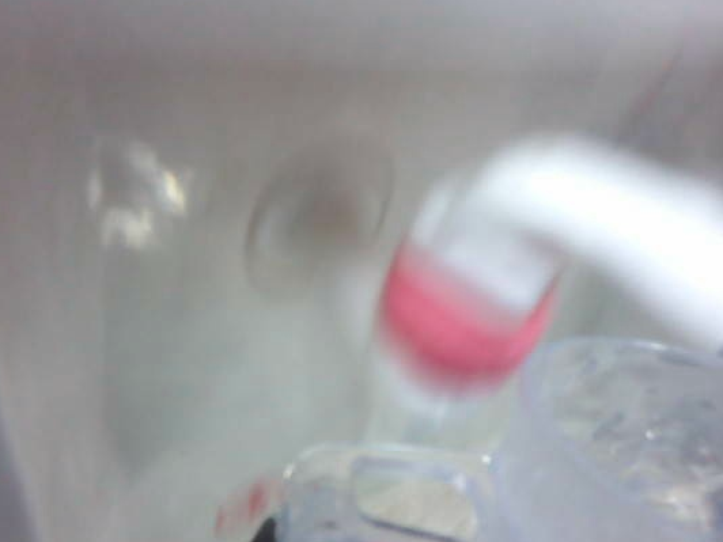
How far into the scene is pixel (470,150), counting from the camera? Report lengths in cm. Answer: It's 14.5 cm away.
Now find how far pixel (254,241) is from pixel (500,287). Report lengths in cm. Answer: My estimate is 5.9 cm.
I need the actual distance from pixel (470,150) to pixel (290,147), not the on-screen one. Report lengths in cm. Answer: 4.8 cm
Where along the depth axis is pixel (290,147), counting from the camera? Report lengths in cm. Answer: About 11.7 cm.
